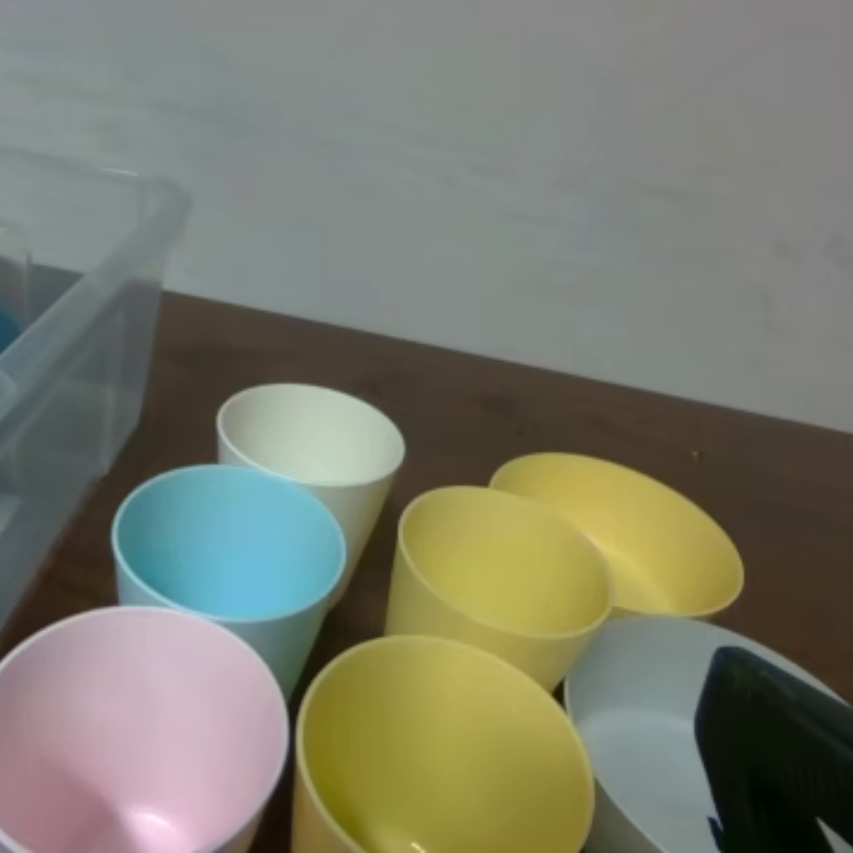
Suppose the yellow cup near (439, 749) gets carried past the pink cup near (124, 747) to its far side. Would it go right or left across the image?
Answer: left
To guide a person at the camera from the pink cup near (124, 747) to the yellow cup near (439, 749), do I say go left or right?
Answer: right
